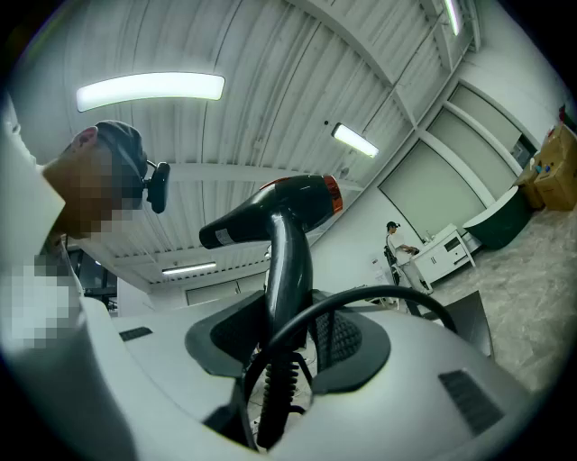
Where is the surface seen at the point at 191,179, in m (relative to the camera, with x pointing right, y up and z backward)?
(-1.036, 0.506, -1.230)

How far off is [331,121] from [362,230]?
2830mm

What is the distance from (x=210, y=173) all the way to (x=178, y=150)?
1.394 feet

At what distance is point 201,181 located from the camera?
149.4cm

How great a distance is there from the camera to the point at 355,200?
349.7cm

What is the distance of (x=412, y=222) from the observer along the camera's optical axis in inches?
95.72

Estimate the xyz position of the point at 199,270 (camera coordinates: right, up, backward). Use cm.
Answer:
(-266.5, -130.4, -355.0)

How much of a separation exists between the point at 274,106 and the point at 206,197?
1430mm

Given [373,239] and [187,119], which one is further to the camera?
[373,239]

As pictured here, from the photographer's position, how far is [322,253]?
4.690m

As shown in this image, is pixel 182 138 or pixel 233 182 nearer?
pixel 182 138

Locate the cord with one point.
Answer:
[364,293]

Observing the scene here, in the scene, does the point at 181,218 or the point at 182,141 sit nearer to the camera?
the point at 182,141

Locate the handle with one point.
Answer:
[288, 297]

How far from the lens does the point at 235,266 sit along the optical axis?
4343mm

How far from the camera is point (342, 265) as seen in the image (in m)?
4.031

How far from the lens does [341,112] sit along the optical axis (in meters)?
1.436

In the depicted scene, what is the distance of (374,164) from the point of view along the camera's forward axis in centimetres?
271.6

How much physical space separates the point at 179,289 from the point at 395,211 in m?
6.406
